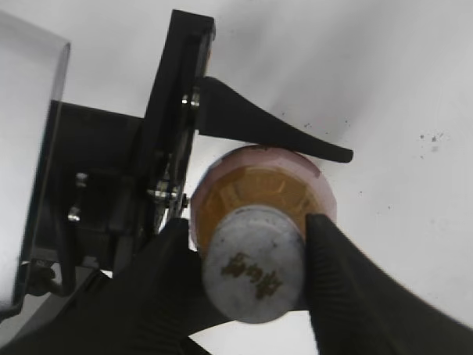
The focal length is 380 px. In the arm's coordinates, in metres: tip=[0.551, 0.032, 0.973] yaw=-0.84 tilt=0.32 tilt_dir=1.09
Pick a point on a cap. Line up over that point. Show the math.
Cap: at (252, 274)
Where the gripper would land: (248, 245)
Gap right in the image ≈ 0.003 m
Gap up in the image ≈ -0.001 m
Image right, in the arm's axes = (cos(yaw), sin(yaw)) = (cos(-0.84), sin(-0.84)) = (0.667, -0.745)
Image up, in the arm's axes = (-sin(yaw), cos(yaw)) = (0.745, 0.667)
Move = gap right · image right + gap up · image up = 0.003 · (0.667, -0.745) + (-0.001) · (0.745, 0.667) = (0.001, -0.003) m
Target = tip + move = (0.551, 0.032) + (0.001, -0.003) = (0.552, 0.029) m
Length of the move = √(0.001² + (-0.003)²) = 0.003 m
Already lined up (within 0.02 m)? 0.003 < 0.02, so yes
